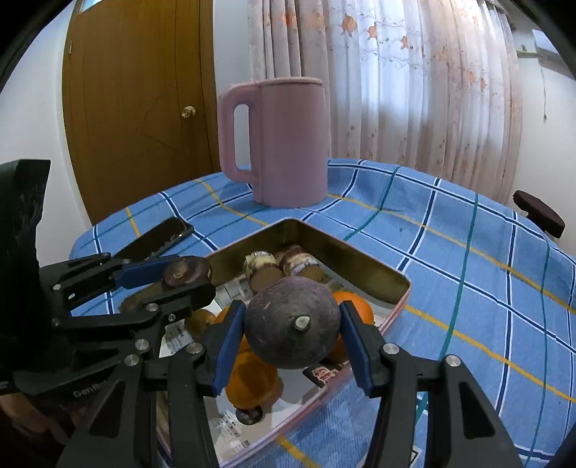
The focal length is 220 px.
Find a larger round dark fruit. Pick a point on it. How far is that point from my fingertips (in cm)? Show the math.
Where the fingertips would meet: at (292, 308), depth ≈ 12.9 cm
Larger round dark fruit: at (292, 319), depth ≈ 9.3 cm
Forward = object depth - fingertip depth = 9.3 - 12.9 = -3.6 cm
Right of the fingertips ≈ 0.0 cm
Down from the fingertips ≈ -0.6 cm
Distance = √(forward² + right² + down²) = √((-3.6)² + 0.0² + (-0.6)²) = 3.6 cm
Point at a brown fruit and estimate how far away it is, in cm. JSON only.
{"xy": [338, 355], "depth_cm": 14.4}
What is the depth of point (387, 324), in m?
0.13
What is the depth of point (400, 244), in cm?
26.5
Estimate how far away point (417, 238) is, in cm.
27.3
